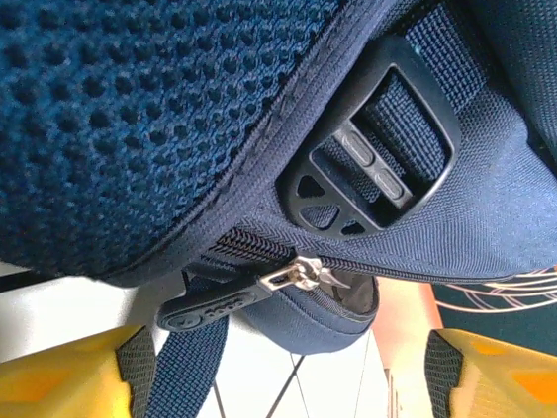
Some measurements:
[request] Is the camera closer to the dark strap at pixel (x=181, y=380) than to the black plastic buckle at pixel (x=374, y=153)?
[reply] no
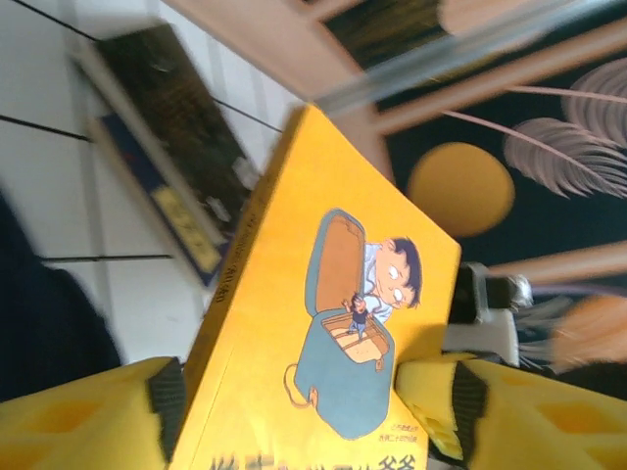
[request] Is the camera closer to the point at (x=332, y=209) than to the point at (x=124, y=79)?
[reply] yes
